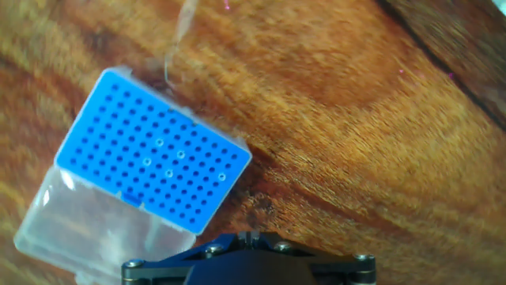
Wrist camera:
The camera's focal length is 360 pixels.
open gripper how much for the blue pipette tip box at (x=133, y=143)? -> ~8.4 centimeters
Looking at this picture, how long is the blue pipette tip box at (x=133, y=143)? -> ~12.3 centimeters
